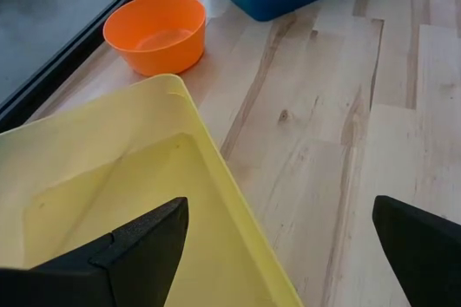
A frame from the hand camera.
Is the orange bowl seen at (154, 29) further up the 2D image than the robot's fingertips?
Yes
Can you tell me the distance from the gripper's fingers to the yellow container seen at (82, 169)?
Approx. 236 millimetres
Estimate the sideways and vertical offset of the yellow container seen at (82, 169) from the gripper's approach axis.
Left by 176 millimetres, then down by 45 millimetres
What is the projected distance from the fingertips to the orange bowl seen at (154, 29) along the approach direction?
Approx. 311 millimetres
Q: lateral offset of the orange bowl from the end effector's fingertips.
Left by 147 millimetres
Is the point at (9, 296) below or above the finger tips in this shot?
Below
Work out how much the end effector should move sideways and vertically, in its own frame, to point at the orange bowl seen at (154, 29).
Left by 147 millimetres, then up by 90 millimetres
